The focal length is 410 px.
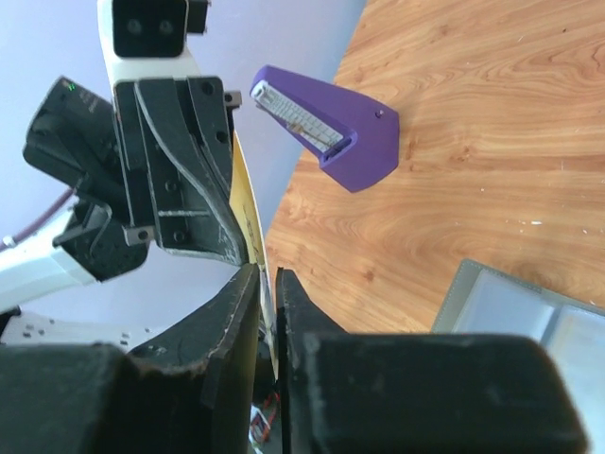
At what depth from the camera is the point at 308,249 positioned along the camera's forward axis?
639mm

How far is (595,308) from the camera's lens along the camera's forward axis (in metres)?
0.281

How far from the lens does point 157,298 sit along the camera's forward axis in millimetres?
792

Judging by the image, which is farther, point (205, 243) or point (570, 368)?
point (570, 368)

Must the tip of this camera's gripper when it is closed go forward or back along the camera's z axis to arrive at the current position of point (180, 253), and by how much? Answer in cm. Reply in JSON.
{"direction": "forward", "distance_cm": 8.0}

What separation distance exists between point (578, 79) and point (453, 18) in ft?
0.809

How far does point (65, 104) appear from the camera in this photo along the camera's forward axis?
274 mm

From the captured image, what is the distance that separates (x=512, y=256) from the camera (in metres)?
0.348

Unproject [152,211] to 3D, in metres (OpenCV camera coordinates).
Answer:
(-0.094, -0.010, 0.249)

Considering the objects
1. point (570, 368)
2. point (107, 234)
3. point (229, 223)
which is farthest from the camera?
point (107, 234)

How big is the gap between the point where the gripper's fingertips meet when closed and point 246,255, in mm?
39

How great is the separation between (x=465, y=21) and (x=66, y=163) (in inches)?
19.62

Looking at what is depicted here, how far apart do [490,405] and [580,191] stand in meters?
0.355

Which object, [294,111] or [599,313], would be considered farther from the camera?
[294,111]

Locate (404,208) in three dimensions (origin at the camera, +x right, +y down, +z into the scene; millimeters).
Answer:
(120, -22, 489)

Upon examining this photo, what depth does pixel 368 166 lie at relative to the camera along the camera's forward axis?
0.535 meters

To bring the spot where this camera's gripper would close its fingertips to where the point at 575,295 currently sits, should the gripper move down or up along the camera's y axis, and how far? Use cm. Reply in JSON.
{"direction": "down", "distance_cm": 3.2}

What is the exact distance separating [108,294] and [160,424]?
2.604ft

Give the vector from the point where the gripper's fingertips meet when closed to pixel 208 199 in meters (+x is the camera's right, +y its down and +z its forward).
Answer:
(-0.033, -0.031, 0.049)

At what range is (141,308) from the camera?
78.2cm

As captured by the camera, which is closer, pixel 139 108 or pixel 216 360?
pixel 216 360

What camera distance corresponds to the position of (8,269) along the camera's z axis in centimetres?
35.1

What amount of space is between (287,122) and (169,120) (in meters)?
0.310

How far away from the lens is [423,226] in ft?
1.478

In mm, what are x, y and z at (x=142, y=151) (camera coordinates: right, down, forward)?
(-93, -44, 231)

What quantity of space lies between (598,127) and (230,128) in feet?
0.958

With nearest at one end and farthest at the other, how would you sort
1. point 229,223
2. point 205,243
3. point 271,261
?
point 229,223 < point 205,243 < point 271,261
